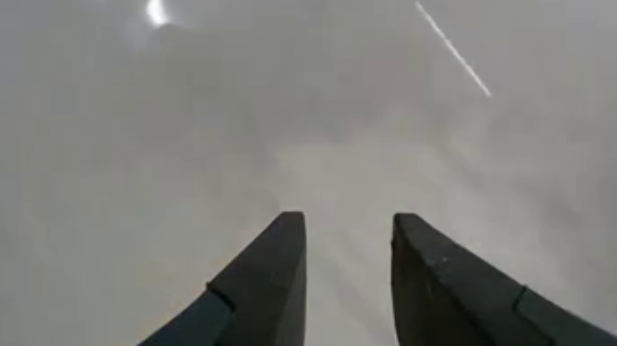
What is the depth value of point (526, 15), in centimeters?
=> 19.7 centimeters
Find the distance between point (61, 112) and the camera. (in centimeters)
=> 19.6 centimeters
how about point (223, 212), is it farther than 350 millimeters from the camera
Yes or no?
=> no
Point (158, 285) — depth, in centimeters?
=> 21.5 centimeters
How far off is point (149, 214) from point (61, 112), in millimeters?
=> 46 millimeters
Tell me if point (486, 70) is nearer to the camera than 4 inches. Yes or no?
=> no
